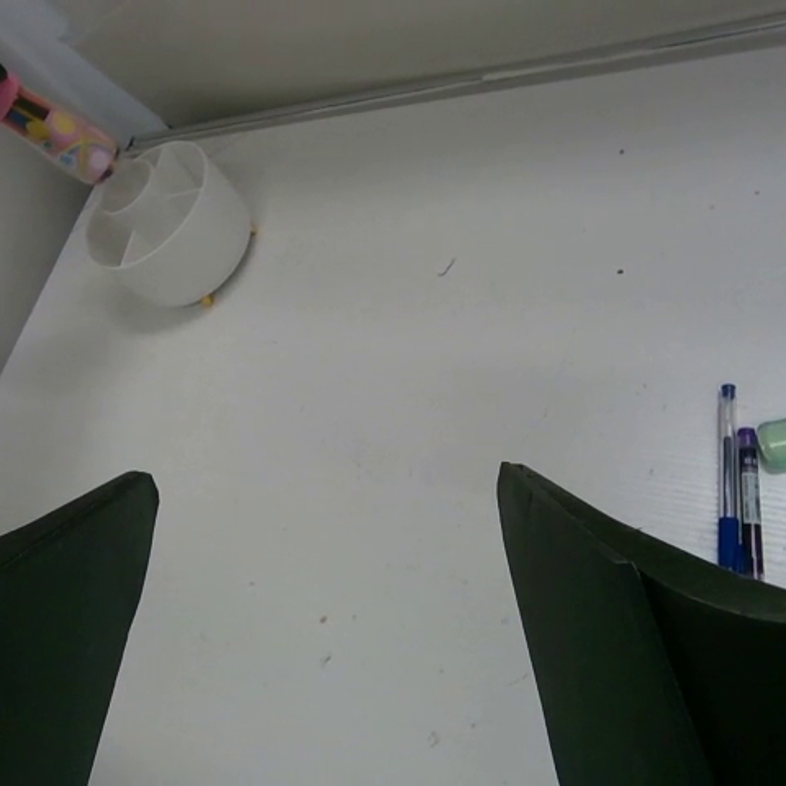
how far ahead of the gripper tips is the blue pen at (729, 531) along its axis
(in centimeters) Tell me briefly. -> Looks like 9.3 cm.
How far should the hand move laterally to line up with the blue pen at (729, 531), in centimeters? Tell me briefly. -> 22.1 cm to the right, roughly.
